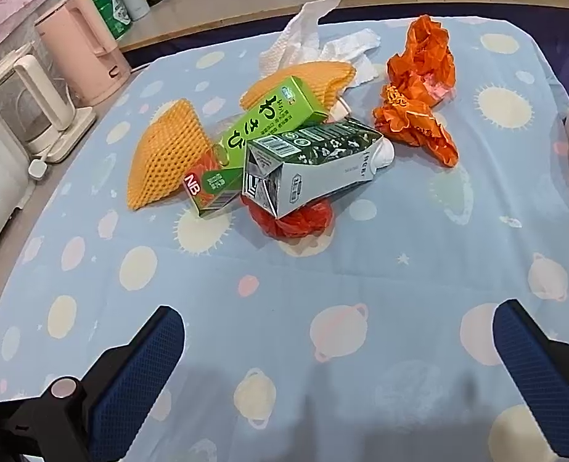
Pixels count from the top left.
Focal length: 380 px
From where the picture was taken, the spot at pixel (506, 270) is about 247 mm away.
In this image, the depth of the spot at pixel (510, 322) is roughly 93 mm.
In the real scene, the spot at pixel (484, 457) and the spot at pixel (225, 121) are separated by 435 mm, point to point.
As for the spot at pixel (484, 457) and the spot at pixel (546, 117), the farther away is the spot at pixel (546, 117).
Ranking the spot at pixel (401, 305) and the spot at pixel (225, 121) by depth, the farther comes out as the spot at pixel (225, 121).
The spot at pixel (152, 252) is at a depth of 372 mm.
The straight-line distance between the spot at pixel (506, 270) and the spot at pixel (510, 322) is 184 mm.
